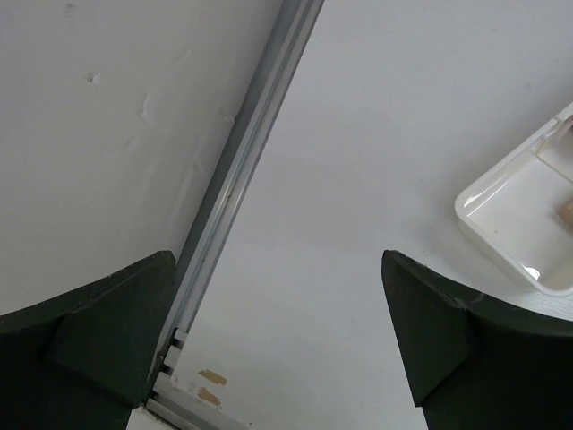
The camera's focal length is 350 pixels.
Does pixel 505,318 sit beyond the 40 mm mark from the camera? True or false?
true
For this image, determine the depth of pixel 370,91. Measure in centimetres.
roughly 38.7 cm
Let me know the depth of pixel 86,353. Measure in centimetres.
roughly 8.7 cm
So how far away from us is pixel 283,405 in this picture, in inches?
roughly 12.6 in
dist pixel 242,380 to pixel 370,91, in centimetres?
roughly 33.0 cm
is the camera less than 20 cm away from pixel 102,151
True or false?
false
